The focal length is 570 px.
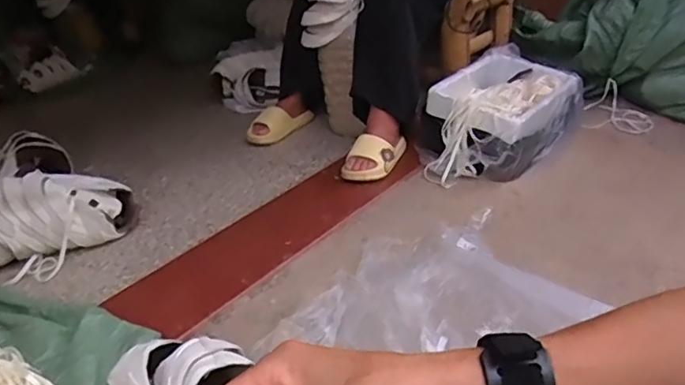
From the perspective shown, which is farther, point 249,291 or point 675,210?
point 675,210

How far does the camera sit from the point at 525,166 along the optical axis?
1.315 metres

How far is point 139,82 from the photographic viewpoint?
2.489m

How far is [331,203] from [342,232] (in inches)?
4.68

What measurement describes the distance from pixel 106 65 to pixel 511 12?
1.662 m

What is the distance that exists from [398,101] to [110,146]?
5.328 ft

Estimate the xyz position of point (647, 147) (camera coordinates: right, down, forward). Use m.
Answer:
(0.800, -0.117, 1.470)

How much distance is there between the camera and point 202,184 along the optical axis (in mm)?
1416

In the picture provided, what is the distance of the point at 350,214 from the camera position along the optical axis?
1230 mm

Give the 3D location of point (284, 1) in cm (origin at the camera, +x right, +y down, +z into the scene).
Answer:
(-21.5, -71.1, 212.3)

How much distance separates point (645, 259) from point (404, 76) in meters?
0.692

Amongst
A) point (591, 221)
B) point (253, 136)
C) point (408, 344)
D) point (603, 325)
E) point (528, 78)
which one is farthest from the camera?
point (253, 136)

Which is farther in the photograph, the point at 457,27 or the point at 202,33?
the point at 202,33

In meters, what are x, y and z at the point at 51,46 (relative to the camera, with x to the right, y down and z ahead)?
(-1.256, -0.629, 2.491)

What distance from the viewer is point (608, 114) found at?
1.565 m

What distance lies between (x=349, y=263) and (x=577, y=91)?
764 mm

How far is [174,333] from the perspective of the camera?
980mm

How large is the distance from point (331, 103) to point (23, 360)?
933mm

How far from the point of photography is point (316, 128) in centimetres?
159.5

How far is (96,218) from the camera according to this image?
1201 mm

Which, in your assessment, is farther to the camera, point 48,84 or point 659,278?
point 48,84

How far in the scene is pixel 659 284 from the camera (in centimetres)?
114.2

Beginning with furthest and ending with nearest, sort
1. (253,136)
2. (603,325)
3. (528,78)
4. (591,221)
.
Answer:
1. (253,136)
2. (528,78)
3. (591,221)
4. (603,325)
